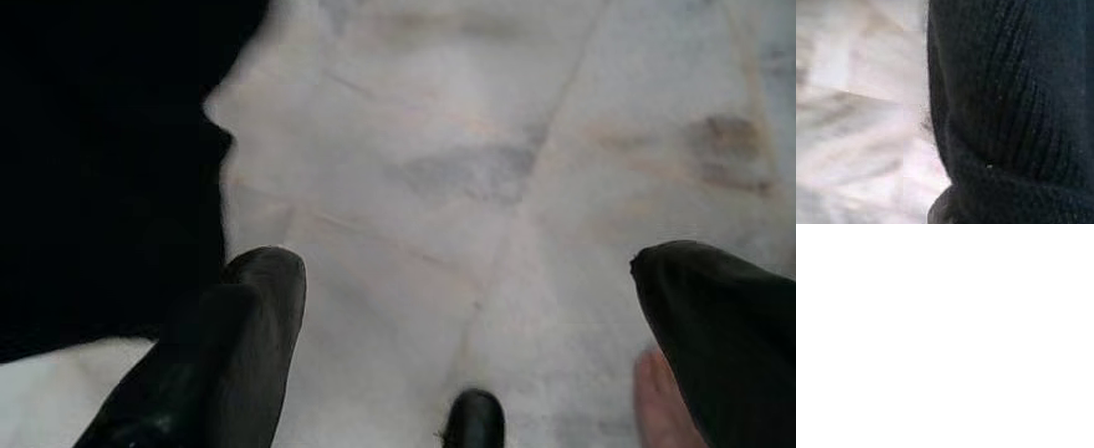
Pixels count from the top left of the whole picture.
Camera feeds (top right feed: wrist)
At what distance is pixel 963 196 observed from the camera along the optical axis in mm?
65

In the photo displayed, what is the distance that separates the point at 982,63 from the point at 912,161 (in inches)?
40.39

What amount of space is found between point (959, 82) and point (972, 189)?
0.048ft

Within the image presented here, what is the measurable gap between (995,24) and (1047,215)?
0.03 meters

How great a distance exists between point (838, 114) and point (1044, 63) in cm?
116.7

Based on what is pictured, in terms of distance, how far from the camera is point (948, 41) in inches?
2.59

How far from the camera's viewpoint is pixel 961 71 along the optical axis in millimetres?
64

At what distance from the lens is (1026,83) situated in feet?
0.20

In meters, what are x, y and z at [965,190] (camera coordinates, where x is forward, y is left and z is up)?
(0.065, -0.003, -0.011)

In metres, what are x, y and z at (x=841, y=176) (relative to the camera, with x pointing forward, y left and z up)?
(1.050, 0.231, -0.146)

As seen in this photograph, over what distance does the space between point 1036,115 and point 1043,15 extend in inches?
0.54

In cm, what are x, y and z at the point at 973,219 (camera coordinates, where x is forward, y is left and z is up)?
(6.4, -0.4, -1.5)

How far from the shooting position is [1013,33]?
6.2cm

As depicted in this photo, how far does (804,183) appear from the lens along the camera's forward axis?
3.403ft

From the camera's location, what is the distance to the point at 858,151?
110.4 centimetres

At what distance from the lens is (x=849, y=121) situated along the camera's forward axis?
3.865 ft

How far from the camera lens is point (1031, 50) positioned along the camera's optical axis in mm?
62
